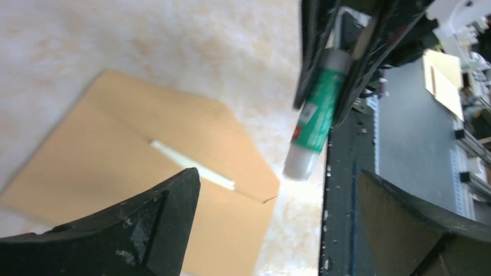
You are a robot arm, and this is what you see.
Robot, is the brown kraft-paper envelope at [96, 163] under 7 cm from your finger tips? Return JSON.
Answer:
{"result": false}
How far are the pincers' tips from the glue stick at [317, 113] (centimeters)? Return JSON.
Answer:
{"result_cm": 4.4}
